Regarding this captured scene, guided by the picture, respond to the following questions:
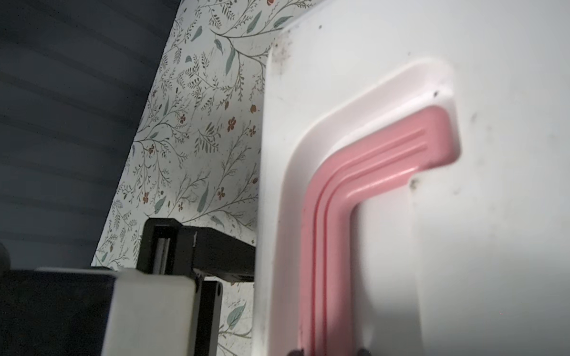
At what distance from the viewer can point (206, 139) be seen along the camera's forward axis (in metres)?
0.429

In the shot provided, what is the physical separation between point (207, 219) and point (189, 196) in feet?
0.185

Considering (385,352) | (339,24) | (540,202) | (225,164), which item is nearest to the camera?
(540,202)

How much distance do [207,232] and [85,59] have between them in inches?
21.82

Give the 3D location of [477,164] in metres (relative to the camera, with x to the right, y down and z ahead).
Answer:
(0.046, -0.003, 0.071)

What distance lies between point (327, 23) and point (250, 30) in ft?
1.065

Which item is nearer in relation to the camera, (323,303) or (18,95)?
(323,303)

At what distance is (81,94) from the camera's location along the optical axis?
0.601 m

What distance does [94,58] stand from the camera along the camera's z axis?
23.65 inches

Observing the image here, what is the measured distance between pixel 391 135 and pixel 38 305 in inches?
3.88

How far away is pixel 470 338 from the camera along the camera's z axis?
0.208 ft

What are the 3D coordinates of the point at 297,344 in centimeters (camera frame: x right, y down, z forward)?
(0.5, 5.0, 10.2)

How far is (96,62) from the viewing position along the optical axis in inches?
23.74

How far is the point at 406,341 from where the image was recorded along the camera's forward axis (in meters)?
0.082

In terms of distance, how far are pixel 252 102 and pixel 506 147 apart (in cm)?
32.9

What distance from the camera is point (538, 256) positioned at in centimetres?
5.8

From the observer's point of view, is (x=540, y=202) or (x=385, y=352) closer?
(x=540, y=202)

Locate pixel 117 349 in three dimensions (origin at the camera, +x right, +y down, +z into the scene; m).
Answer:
(-0.041, 0.041, 0.087)

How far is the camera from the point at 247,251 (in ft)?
0.567

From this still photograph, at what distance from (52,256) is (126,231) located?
0.185 m

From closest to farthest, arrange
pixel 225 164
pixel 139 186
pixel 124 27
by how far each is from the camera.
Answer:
pixel 225 164 → pixel 139 186 → pixel 124 27

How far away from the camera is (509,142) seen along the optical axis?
0.220ft

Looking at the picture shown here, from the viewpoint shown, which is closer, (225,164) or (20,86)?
(225,164)
